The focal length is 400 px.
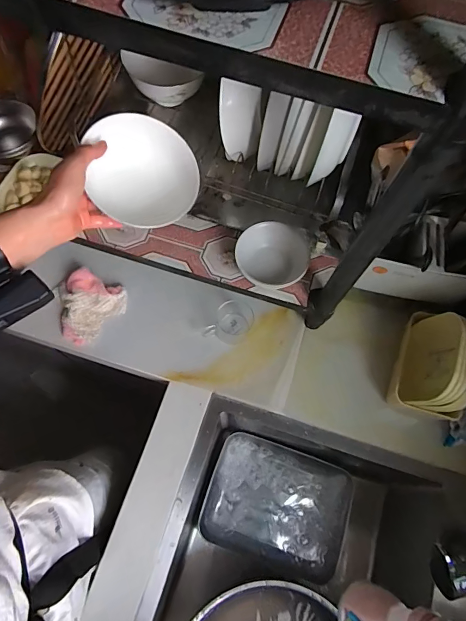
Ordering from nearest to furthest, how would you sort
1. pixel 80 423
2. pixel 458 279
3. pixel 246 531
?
1. pixel 458 279
2. pixel 246 531
3. pixel 80 423

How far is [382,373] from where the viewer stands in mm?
675

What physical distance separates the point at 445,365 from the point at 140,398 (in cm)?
96.8

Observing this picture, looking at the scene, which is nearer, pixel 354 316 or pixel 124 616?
pixel 124 616

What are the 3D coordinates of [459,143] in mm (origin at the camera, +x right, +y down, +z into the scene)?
(155, -114, 273)

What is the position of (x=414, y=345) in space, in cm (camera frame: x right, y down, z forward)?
(29.7, 5.8, 65.3)

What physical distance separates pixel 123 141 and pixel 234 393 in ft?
1.303

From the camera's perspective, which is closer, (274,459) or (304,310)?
(304,310)

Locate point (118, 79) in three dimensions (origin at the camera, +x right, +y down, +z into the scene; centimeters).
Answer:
(-21.7, -43.7, 75.2)

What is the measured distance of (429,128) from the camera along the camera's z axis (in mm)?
273

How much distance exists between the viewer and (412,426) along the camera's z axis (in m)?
0.640

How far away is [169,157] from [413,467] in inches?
22.57

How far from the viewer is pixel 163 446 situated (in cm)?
61.0

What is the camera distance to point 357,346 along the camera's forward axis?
2.299 feet

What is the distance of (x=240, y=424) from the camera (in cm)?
75.6

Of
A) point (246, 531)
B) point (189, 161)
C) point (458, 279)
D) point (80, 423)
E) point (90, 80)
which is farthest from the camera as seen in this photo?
point (80, 423)

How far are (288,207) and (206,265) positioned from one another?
15.4 centimetres

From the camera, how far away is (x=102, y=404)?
4.259ft

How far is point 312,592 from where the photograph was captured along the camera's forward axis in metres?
0.621

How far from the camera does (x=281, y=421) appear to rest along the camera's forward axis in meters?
0.635

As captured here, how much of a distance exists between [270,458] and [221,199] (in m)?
0.509

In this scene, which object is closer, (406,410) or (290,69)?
(290,69)

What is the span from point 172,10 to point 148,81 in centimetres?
35.2
